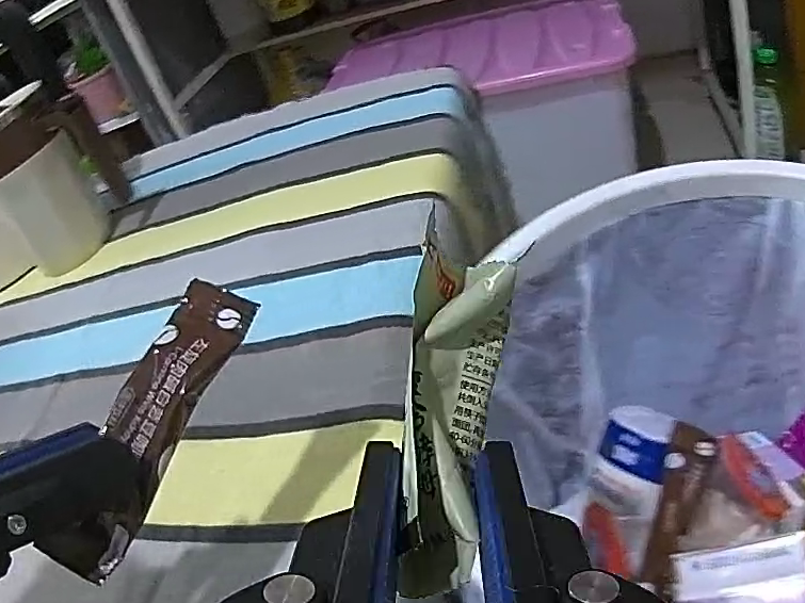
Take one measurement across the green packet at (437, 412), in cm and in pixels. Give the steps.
Physical size ≈ 1.6 cm
Opposite edges: (406, 408), (485, 419)
Size in pixels = √((485 - 406)² + (419 - 408)²) = 80 px
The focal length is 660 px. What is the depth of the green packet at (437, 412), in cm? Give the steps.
Depth = focal length × physical size / size in pixels = 660 × 1.6 / 80 = 13.2 cm
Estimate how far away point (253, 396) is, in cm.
28.3
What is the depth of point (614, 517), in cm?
25.6
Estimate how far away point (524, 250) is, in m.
0.293
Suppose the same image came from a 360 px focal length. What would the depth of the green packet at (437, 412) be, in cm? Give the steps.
Depth = focal length × physical size / size in pixels = 360 × 1.6 / 80 = 7.2 cm
